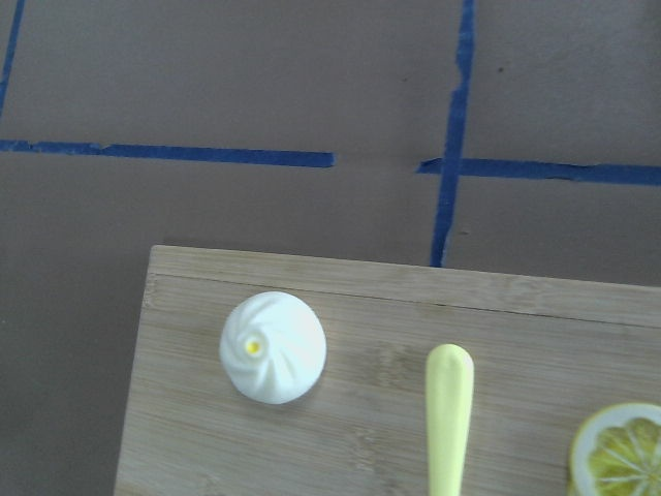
From the camera, how far is the point at x=218, y=27? -> 35 cm or so.
Which is nearer to us in this shot, the point at x=91, y=200 or the point at x=162, y=437? -> The point at x=162, y=437.
Along the viewing direction, how far away is the point at x=505, y=475? -> It's 22 cm away.
How far is the point at x=44, y=213 from me, looking through this camera? -> Roughly 38 cm.
distance camera the point at x=144, y=106 -> Looks like 36 cm.
